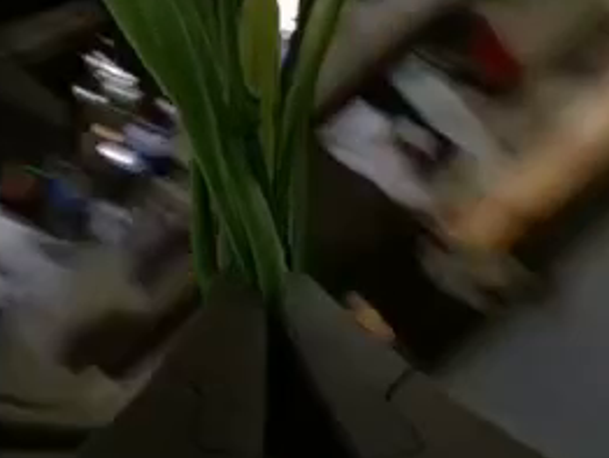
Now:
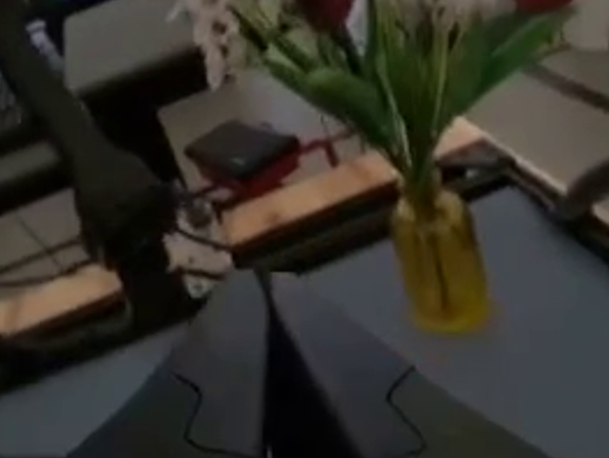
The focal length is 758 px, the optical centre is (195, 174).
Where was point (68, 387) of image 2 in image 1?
hidden
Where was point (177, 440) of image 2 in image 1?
on the gripper
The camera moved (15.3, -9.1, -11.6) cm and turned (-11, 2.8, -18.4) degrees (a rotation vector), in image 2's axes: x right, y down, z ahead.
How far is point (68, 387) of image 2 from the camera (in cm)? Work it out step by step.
In image 1: hidden, so can't triangulate
Estimated depth: about 69.8 cm
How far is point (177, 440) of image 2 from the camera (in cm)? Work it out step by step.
In image 1: it moves with the camera, so can't triangulate
Estimated depth: about 6.0 cm
